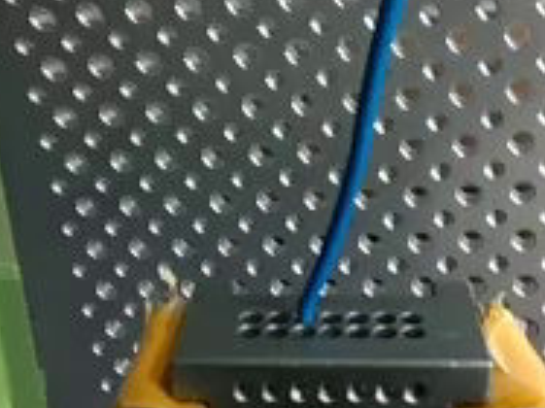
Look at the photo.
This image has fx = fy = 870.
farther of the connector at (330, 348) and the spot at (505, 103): spot at (505, 103)
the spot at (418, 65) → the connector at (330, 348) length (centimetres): 22.2
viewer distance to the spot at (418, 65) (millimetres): 319
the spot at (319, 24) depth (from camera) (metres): 0.325
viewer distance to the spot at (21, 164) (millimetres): 376
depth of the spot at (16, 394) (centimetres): 42.8
